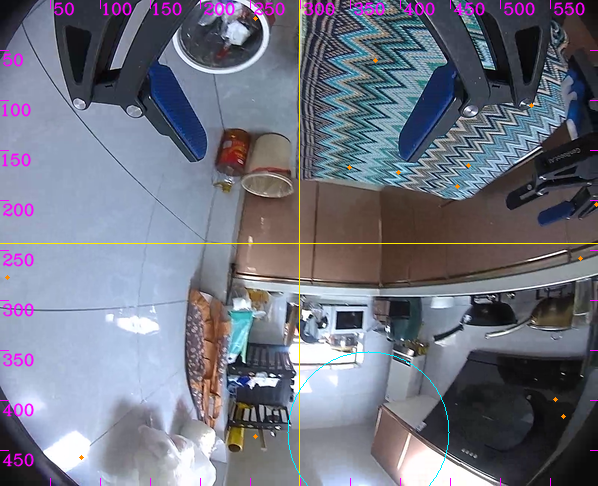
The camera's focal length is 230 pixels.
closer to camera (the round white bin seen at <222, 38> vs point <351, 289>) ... The round white bin seen at <222, 38>.
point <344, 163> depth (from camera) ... 57.2 centimeters.
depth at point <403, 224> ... 120.3 centimeters.
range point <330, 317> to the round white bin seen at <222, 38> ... 189.0 centimeters.
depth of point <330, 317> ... 177.0 centimeters.
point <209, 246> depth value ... 110.3 centimeters.
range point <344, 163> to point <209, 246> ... 83.0 centimeters.
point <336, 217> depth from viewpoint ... 144.8 centimeters.
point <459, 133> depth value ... 38.5 centimeters.
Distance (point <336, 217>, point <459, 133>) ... 108.0 centimeters.
